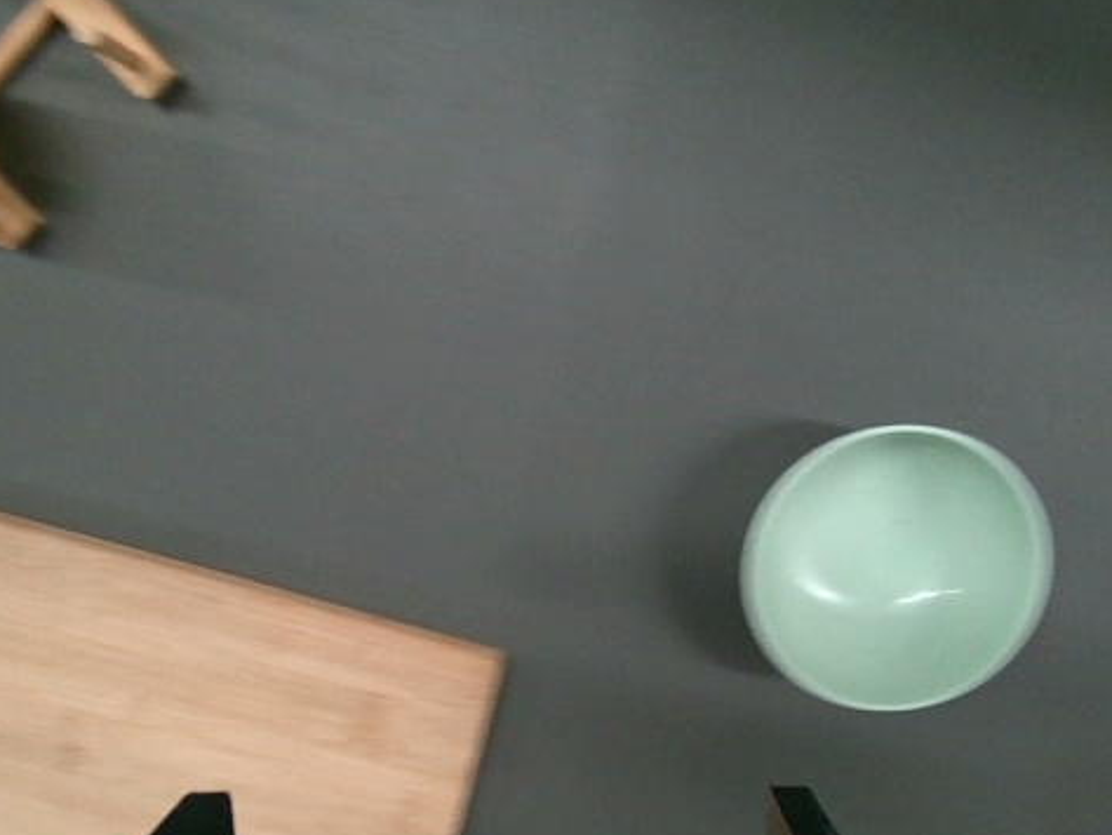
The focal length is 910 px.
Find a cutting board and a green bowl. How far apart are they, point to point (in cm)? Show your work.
Cutting board: at (156, 742), depth ≈ 48.9 cm
Green bowl: at (896, 565), depth ≈ 45.9 cm
Difference across the image ≈ 40.0 cm
Depth difference = 48.9 - 45.9 = 3.0 cm
Straight-line distance = √(difference across the image² + depth difference²) = √(40.0² + 3.0²) = 40.1 cm
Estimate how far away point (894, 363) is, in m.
0.45
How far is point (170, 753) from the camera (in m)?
0.49
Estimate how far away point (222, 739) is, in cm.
48.7
